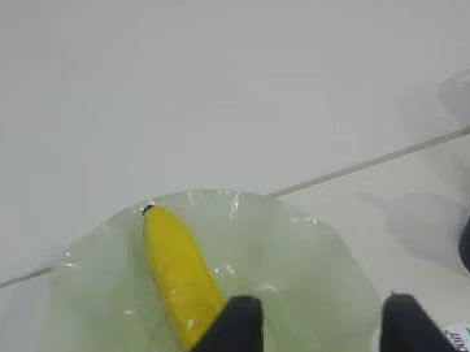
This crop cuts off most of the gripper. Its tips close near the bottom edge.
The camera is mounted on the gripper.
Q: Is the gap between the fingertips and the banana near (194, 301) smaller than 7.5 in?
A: no
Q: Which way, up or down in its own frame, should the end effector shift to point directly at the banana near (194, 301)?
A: down
